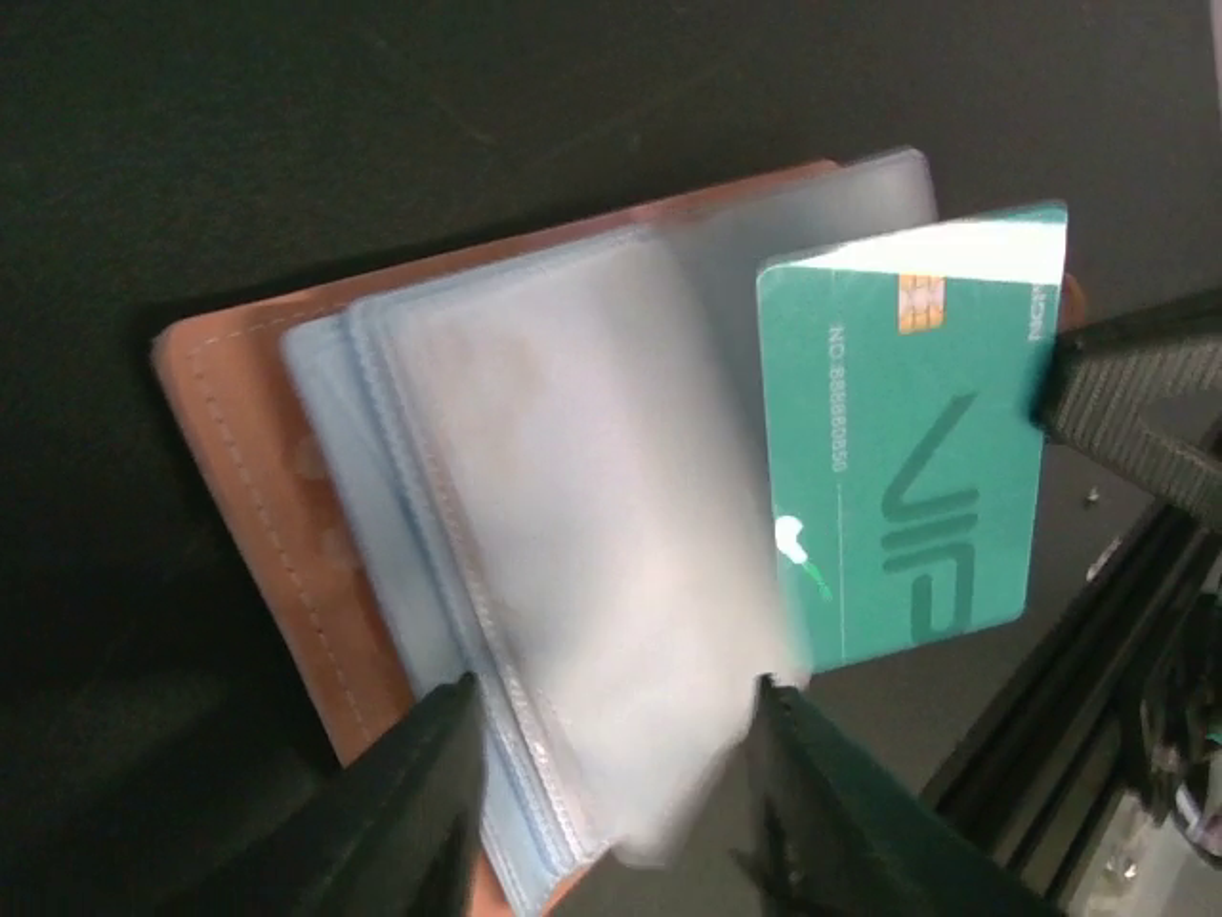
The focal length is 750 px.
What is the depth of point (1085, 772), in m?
0.293
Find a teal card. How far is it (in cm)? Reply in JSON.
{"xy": [905, 342], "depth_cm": 13.0}
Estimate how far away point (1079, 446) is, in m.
0.132
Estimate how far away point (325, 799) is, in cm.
6.3
